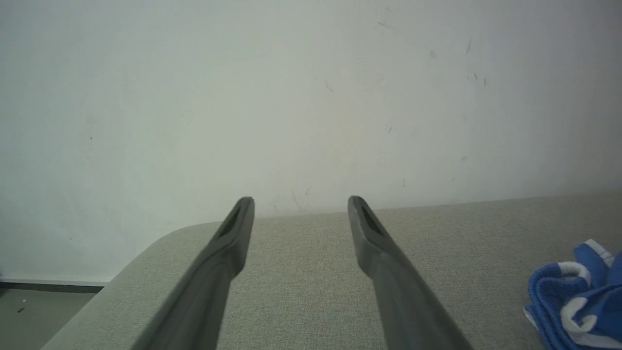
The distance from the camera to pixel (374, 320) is 23.4 centimeters.
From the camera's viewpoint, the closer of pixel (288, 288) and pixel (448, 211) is pixel (288, 288).
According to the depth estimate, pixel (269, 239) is 40.9 centimeters from the camera.
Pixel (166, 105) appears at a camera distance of 52.8 centimeters.
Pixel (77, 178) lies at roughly 64.4 centimeters from the camera.
